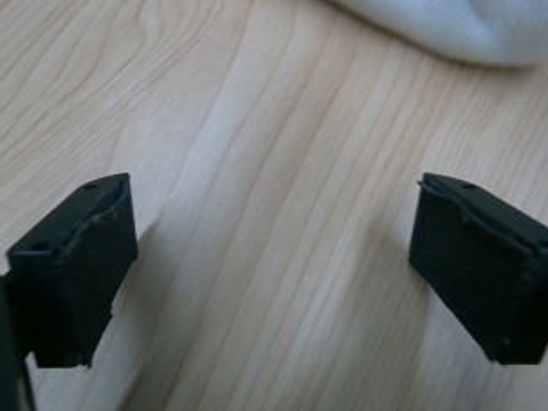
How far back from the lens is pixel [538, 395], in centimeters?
9.4 centimeters
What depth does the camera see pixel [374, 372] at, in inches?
3.6 inches
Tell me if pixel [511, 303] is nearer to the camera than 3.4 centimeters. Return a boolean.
false
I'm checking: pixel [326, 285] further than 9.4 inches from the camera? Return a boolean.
false
